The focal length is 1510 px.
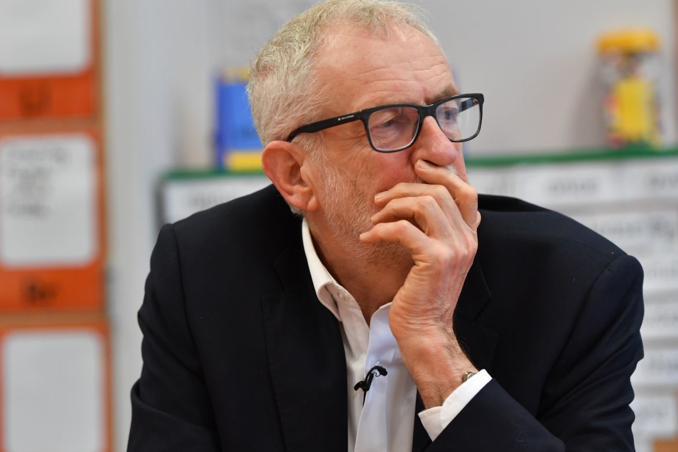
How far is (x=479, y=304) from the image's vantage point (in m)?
2.79

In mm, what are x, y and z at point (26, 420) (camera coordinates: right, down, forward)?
(-1132, 705, 5482)

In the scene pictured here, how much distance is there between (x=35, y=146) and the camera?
5.50 meters

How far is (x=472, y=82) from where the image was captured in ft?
19.5

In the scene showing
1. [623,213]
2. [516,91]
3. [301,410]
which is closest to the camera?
[301,410]

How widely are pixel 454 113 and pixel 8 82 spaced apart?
309 cm

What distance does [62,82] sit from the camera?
18.0ft

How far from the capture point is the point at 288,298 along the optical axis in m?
2.90

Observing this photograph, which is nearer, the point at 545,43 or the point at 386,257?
the point at 386,257

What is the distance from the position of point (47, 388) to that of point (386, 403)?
116 inches

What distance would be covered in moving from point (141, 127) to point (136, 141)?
54 millimetres

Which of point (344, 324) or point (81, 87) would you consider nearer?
point (344, 324)

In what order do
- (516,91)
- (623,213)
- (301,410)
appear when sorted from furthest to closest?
(516,91), (623,213), (301,410)

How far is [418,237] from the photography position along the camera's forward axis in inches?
100

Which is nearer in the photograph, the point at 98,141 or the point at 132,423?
the point at 132,423

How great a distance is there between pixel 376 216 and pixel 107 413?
3076 millimetres

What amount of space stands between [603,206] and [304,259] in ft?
7.20

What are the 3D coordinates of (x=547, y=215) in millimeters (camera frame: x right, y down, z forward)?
(417, -22, 3017)

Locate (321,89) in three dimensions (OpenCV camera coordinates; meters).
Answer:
(-0.03, -0.25, 2.77)

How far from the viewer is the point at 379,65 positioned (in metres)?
2.70

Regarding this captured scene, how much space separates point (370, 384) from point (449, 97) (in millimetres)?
537

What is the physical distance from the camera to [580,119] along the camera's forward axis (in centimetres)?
584

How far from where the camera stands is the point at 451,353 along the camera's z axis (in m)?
2.55
